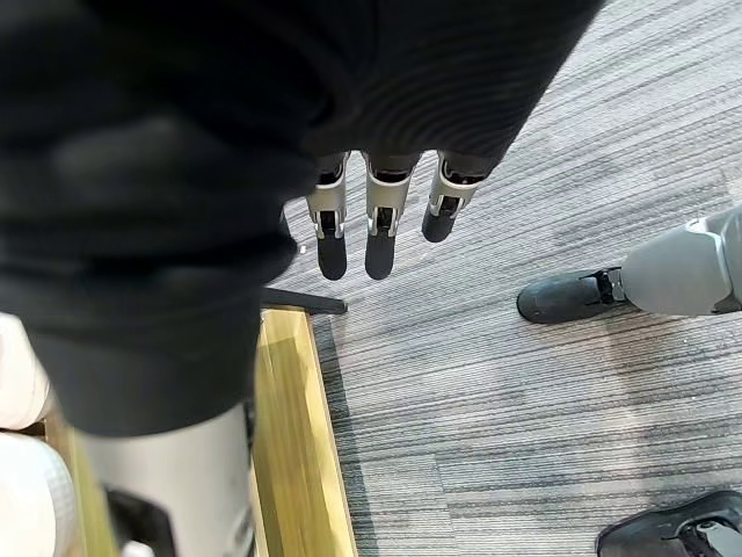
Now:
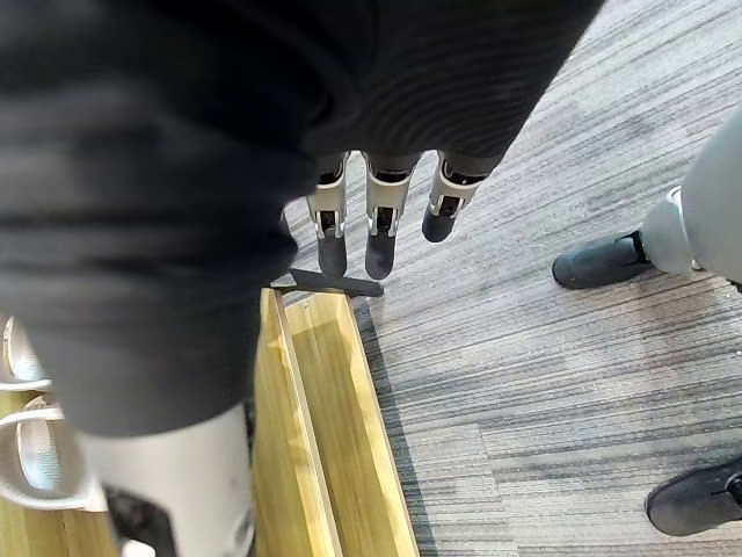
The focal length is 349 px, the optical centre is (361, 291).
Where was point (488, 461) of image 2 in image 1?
[444, 494]
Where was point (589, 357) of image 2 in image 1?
[548, 393]
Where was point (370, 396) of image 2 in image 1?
[324, 420]
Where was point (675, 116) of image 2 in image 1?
[643, 159]
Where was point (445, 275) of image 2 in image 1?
[411, 298]
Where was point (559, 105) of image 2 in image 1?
[532, 137]
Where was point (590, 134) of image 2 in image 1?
[560, 169]
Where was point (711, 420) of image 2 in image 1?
[664, 464]
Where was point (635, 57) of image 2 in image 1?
[609, 97]
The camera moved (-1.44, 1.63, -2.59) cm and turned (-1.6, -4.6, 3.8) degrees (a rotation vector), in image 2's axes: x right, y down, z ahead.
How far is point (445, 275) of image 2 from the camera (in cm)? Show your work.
In image 1: (411, 298)
Lens distortion: small
With the camera's turn undone = (411, 298) rotated by (1.6, 4.6, -3.8) degrees = (440, 284)
Disparity in y = 284 - 275 = 9 px, too small to triangulate
Depth by eye ≈ 61.3 cm
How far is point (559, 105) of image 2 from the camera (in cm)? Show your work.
In image 1: (532, 137)
Lens distortion: small
With the camera's turn undone = (532, 137) rotated by (1.6, 4.6, -3.8) degrees = (559, 106)
Disparity in y = 106 - 105 = 1 px, too small to triangulate
Depth by eye ≈ 52.5 cm
